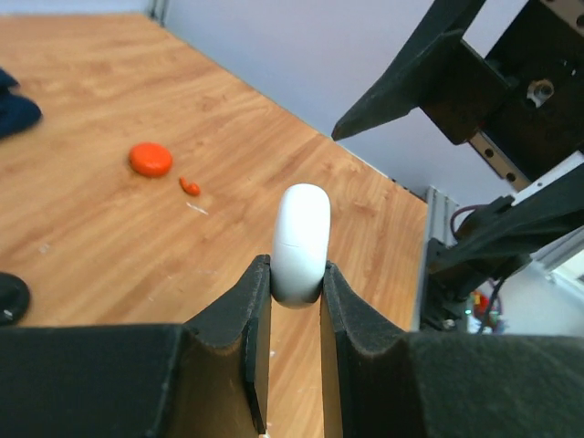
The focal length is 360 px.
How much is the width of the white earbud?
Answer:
0.7 in.
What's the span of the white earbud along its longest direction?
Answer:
1.8 in.
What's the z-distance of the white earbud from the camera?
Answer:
4.8 in.
